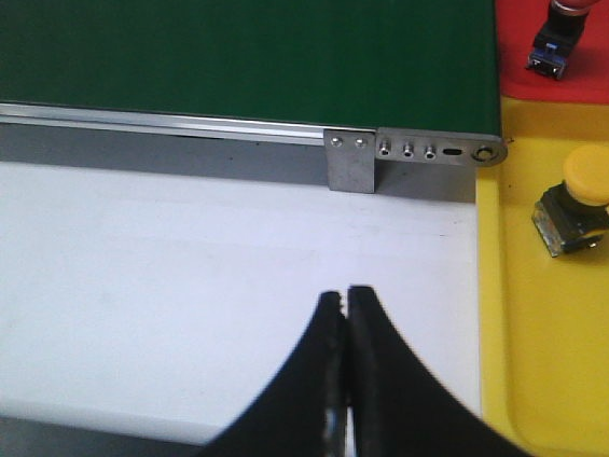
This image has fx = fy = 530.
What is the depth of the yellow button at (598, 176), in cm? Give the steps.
True size ≈ 3.7 cm
Opposite edges: (598, 143), (598, 206)
Apparent size = 206 - 143 = 63 px
Depth = focal length * true size / apparent size = 530 * 3.7 / 63 = 31.1 cm
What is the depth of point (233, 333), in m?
0.33
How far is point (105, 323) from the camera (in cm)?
34.1
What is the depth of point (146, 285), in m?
0.35
